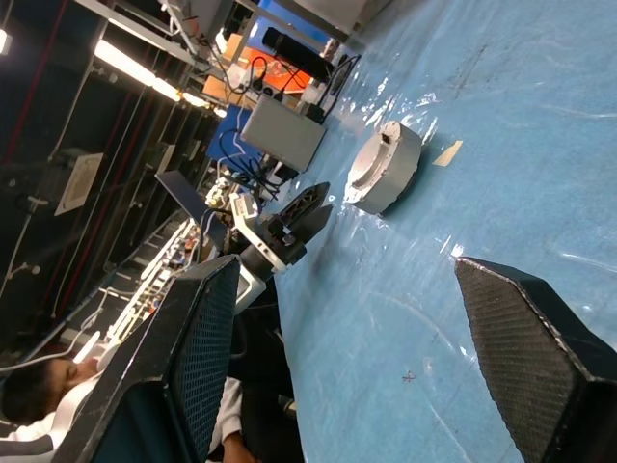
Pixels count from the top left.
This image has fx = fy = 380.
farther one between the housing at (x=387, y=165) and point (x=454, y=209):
The housing at (x=387, y=165).
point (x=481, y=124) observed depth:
28 cm.
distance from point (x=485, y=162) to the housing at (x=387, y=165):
9 cm.
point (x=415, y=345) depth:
24 cm.
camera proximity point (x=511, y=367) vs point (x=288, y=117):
Point (x=511, y=367).
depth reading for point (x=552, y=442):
7 cm.
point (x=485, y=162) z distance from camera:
26 cm.
